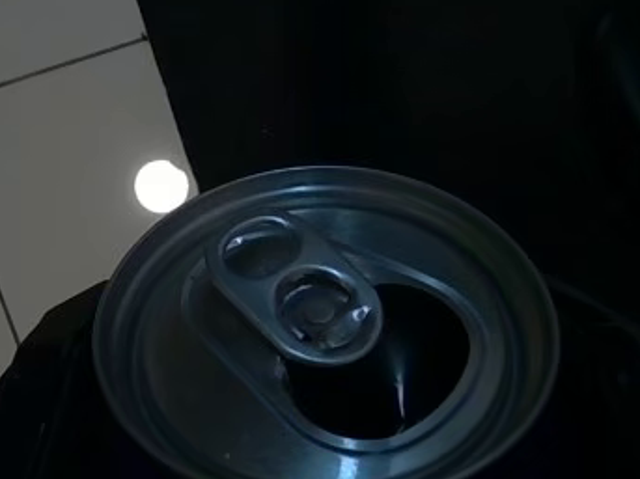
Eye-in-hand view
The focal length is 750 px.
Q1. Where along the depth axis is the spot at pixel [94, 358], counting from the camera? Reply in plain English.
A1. 7.3 centimetres or so.

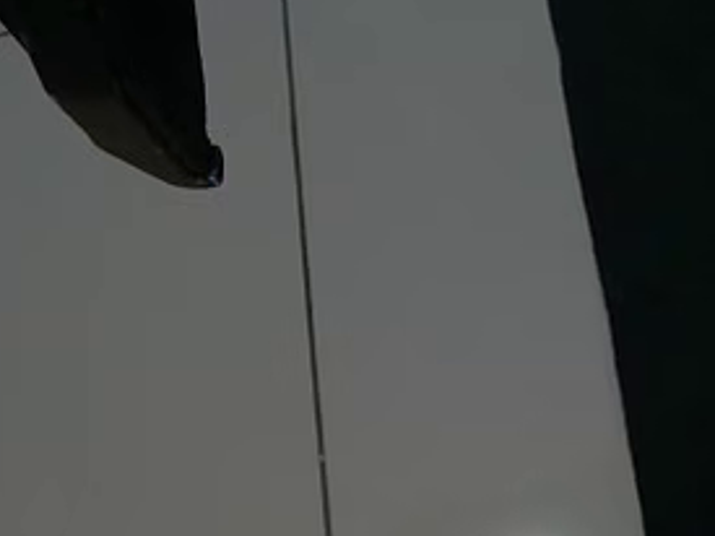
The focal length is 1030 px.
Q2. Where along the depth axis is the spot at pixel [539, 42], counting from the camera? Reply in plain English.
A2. 43.1 centimetres or so.

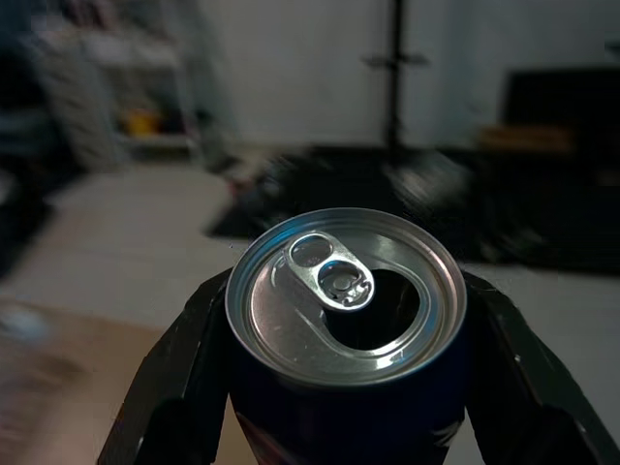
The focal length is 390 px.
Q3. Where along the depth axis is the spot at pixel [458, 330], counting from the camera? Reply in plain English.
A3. 6.7 centimetres or so.

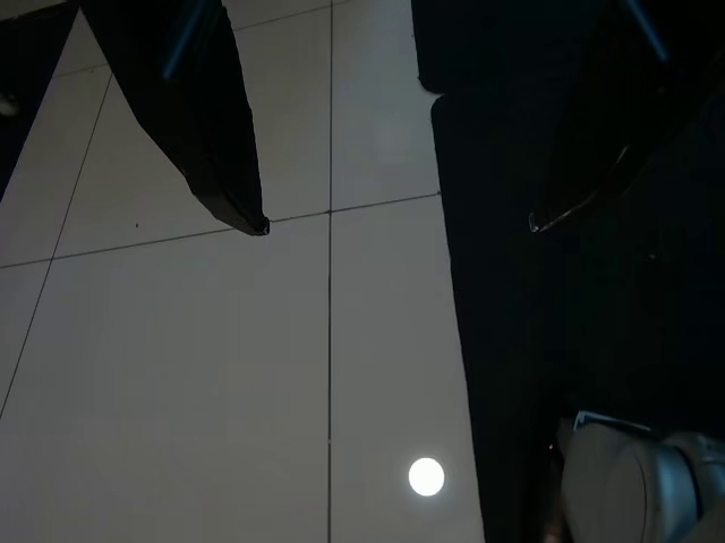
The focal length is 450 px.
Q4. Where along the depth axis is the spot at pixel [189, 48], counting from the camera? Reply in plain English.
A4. 6.3 centimetres or so.

